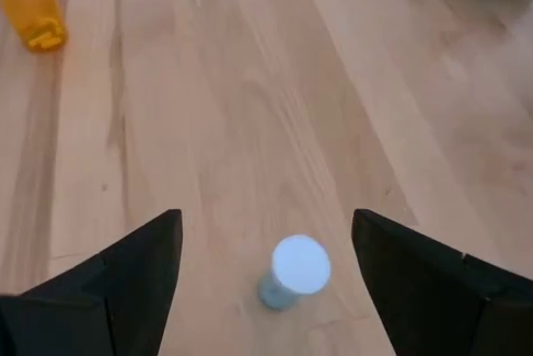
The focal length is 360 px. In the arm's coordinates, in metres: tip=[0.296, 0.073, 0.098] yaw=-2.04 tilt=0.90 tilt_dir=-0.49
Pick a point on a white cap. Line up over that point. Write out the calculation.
White cap: pixel (300, 256)
Going straight down, the gripper lands at: (243, 293)
Offset right in the picture ≈ 0.022 m
Offset up in the picture ≈ 0.005 m
Picture right, in the arm's axes = (cos(yaw), sin(yaw)) = (cos(-2.04), sin(-2.04)) = (-0.452, -0.892)
Picture up, in the arm's axes = (-sin(yaw), cos(yaw)) = (0.892, -0.452)
Move = offset right × picture right + offset up × picture up = 0.022 × (-0.452, -0.892) + 0.005 × (0.892, -0.452) = (-0.005, -0.022) m
New position = tip + move = (0.296, 0.073) + (-0.005, -0.022) = (0.291, 0.051) m
Distance to move = √((-0.005)² + (-0.022)²) = 0.023 m
Already lined up (within 0.02 m)? 0.023 ≥ 0.02, so no
